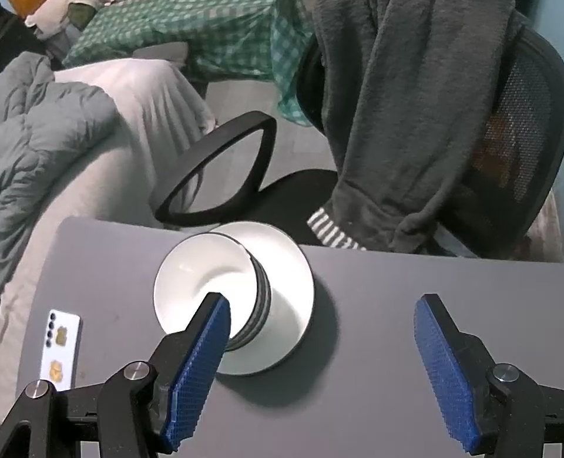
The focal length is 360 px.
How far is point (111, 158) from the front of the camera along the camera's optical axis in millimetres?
912

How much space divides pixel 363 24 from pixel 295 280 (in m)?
0.331

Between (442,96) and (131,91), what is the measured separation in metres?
0.929

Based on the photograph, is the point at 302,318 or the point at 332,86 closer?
the point at 302,318

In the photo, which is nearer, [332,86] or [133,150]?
[332,86]

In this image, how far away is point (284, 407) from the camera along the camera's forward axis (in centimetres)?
35.5

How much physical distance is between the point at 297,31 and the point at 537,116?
1260 millimetres

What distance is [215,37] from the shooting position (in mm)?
1316

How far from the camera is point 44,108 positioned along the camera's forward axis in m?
0.837

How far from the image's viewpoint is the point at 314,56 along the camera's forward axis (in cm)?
49.2

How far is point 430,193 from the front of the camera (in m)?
0.502

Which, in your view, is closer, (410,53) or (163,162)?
(410,53)

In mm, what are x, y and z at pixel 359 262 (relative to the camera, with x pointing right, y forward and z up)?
(88, 404, -39)

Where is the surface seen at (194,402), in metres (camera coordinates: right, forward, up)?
(-0.022, 0.078, -0.041)

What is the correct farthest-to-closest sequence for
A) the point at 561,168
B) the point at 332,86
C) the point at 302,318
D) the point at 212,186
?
the point at 212,186
the point at 561,168
the point at 332,86
the point at 302,318

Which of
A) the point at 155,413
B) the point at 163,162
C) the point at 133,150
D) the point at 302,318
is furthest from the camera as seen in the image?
the point at 163,162

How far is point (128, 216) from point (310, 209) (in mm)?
585

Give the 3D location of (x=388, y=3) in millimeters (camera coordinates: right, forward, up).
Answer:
(123, 365, 274)

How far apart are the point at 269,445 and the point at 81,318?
0.304 m

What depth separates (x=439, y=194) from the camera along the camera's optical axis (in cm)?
48.5

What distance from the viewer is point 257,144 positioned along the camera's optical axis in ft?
4.382

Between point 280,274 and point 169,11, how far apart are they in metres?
1.441

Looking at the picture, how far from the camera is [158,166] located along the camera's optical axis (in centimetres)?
108.8
